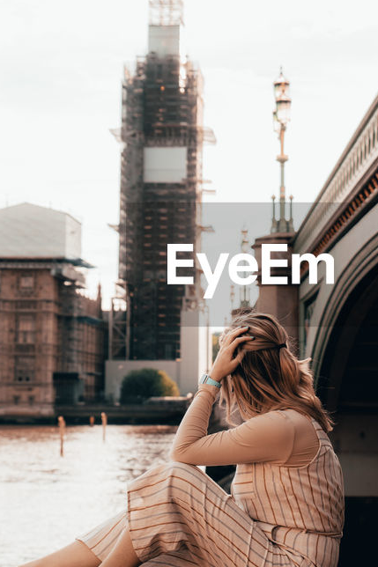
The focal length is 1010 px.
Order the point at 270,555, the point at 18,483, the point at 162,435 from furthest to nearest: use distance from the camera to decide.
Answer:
the point at 162,435, the point at 18,483, the point at 270,555

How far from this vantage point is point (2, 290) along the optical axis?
70936mm

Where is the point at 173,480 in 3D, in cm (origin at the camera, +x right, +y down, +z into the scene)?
(-5, 59, 303)

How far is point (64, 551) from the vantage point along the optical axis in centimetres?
320

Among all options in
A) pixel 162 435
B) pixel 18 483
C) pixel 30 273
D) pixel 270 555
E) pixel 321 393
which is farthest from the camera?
pixel 30 273

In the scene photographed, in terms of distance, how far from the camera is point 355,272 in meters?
10.7

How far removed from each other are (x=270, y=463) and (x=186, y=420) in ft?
1.11

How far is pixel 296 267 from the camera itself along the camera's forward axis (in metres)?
16.4

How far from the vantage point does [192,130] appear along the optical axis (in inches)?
3002

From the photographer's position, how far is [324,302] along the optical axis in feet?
42.4

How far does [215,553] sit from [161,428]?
51579mm

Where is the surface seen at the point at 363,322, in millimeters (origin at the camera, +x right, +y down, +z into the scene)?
(2281, 513, 13119)

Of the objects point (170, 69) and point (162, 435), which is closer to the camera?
point (162, 435)

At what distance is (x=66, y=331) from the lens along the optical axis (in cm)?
7159

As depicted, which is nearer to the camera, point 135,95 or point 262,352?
point 262,352

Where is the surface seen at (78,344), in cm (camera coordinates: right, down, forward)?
(-779, 433, 7219)

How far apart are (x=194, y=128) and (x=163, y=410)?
26337 mm

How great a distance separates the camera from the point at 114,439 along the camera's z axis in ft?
146

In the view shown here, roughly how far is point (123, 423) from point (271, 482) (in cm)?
5568

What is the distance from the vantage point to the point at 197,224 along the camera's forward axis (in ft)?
251

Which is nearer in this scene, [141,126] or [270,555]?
[270,555]

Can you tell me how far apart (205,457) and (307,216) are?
1184cm

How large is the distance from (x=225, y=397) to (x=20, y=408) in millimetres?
64504
